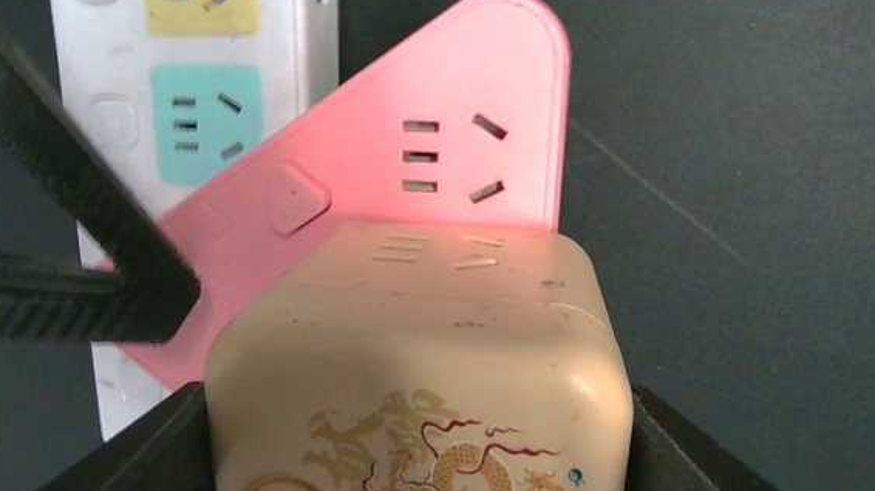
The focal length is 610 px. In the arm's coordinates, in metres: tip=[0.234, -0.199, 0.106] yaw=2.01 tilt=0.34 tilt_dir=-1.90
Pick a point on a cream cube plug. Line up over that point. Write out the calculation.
Cream cube plug: pixel (418, 405)
Spot straight below the gripper: (414, 417)
Offset right in the image: about 0.005 m
Offset up in the image: about 0.013 m
Image right, in the arm's axes = (cos(yaw), sin(yaw)) = (cos(2.01), sin(2.01)) = (-0.425, 0.905)
Image up, in the arm's axes = (-sin(yaw), cos(yaw)) = (-0.905, -0.425)
Move = offset right * image right + offset up * image up = 0.005 * (-0.425, 0.905) + 0.013 * (-0.905, -0.425) = (-0.014, -0.001) m
Target = tip + move = (0.234, -0.199) + (-0.014, -0.001) = (0.220, -0.200) m
Distance to move = sqrt((-0.014)^2 + (-0.001)^2) = 0.014 m
Lined up already (within 0.02 m)? 0.014 < 0.02, so yes
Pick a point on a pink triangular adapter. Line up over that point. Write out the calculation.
Pink triangular adapter: pixel (441, 165)
Spot straight below the gripper: (414, 417)
Offset right in the image: about -0.004 m
Offset up in the image: about 0.035 m
Image right, in the arm's axes = (cos(yaw), sin(yaw)) = (cos(2.01), sin(2.01)) = (-0.425, 0.905)
Image up, in the arm's axes = (-sin(yaw), cos(yaw)) = (-0.905, -0.425)
Move = offset right * image right + offset up * image up = -0.004 * (-0.425, 0.905) + 0.035 * (-0.905, -0.425) = (-0.030, -0.018) m
Target = tip + move = (0.234, -0.199) + (-0.030, -0.018) = (0.204, -0.217) m
Distance to move = sqrt((-0.030)^2 + (-0.018)^2) = 0.035 m
Lined up already (within 0.02 m)? 0.035 >= 0.02, so no
